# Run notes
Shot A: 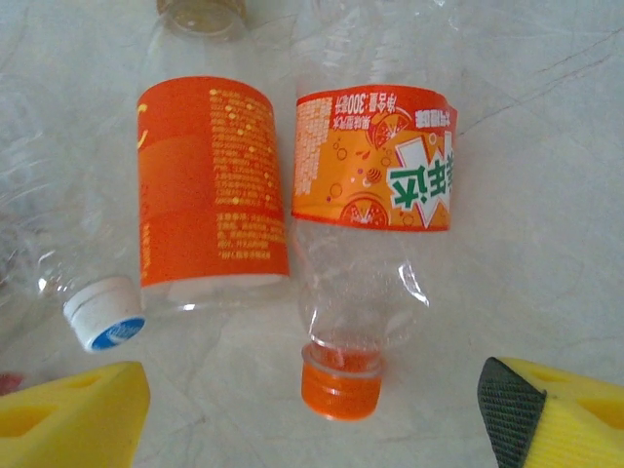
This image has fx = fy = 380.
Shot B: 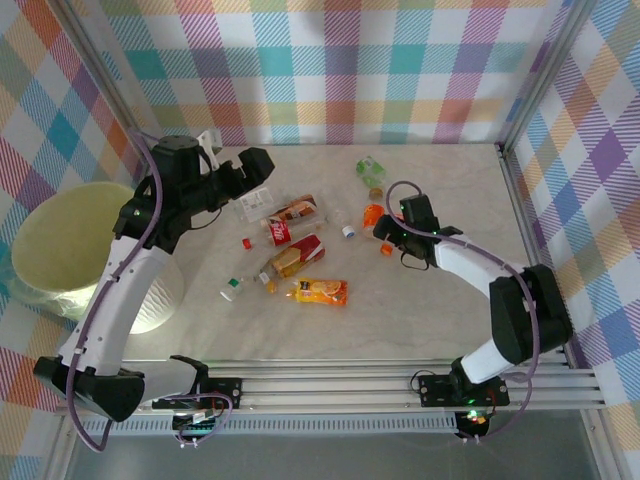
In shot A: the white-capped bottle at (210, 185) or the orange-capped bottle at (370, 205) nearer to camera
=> The orange-capped bottle.
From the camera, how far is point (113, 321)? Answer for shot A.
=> 0.166 m.
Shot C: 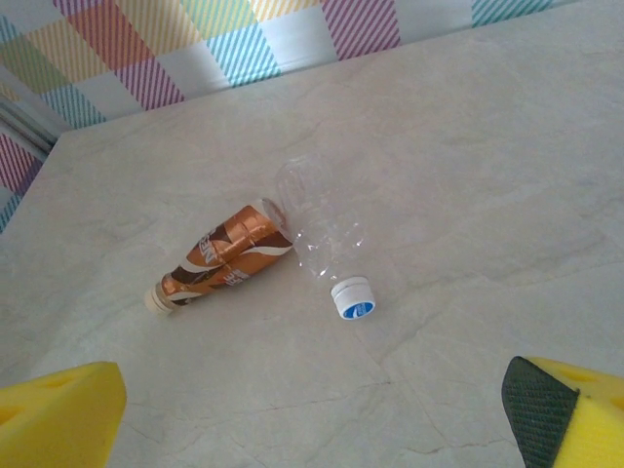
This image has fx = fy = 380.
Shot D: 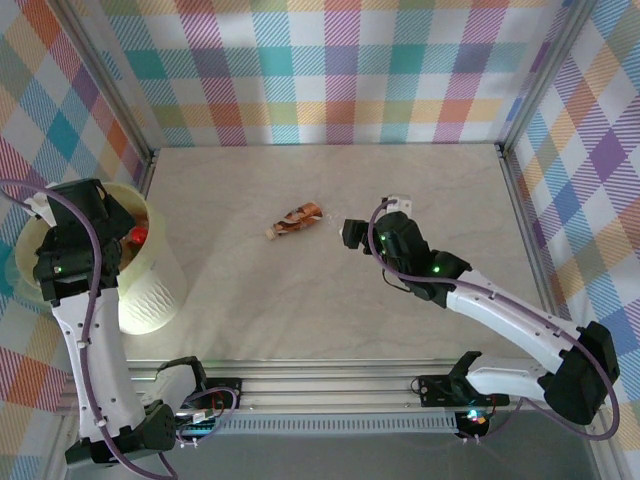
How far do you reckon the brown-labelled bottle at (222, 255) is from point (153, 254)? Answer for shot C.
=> 0.155 m.
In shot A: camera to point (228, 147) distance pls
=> 0.138 m.
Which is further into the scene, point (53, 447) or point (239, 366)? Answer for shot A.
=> Point (239, 366).
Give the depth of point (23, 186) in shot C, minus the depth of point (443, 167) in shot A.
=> 0.604 m.
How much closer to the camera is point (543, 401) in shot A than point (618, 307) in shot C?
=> 0.198 m.
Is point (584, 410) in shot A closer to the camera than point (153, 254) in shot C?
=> Yes.
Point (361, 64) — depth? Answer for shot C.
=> 0.510 m.
